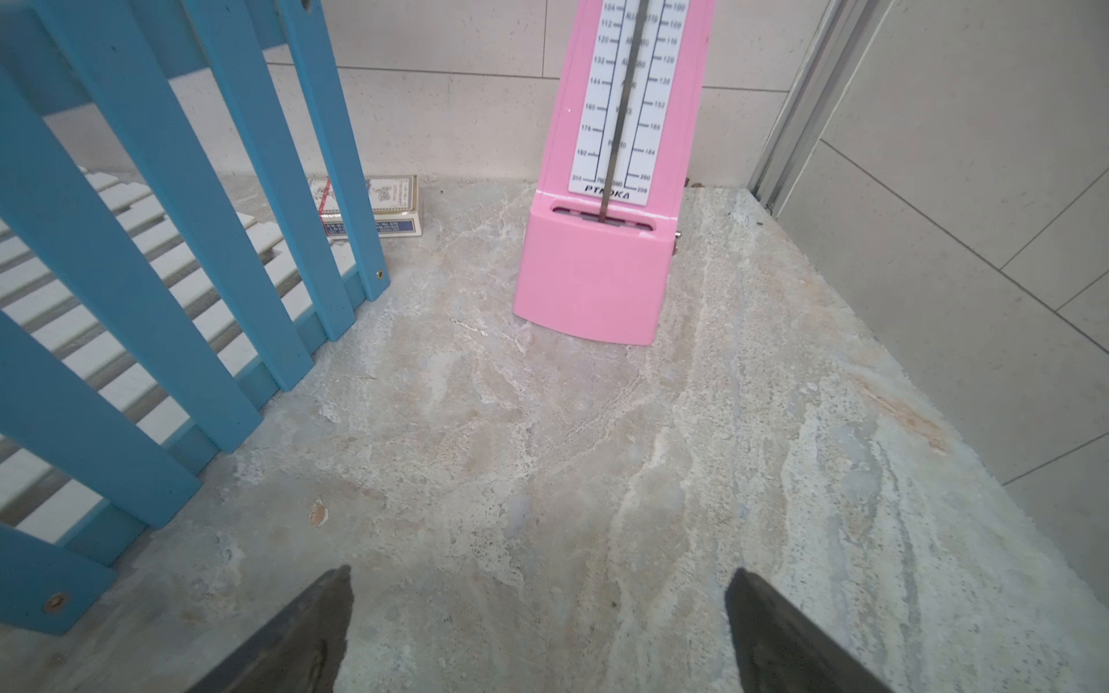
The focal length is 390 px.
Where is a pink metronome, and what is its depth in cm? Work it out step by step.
Position in the image: (602, 222)
Edges: (545, 151), (685, 175)
Size in the image = √((685 - 545)² + (175 - 151)²) = 142 px
Actual size ≈ 7.1 cm
Distance = focal length · actual size / size in the image = 390 · 7.1 / 142 = 19.5 cm
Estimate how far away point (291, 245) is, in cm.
18.8
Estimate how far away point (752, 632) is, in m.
0.083
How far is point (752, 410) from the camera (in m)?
0.218
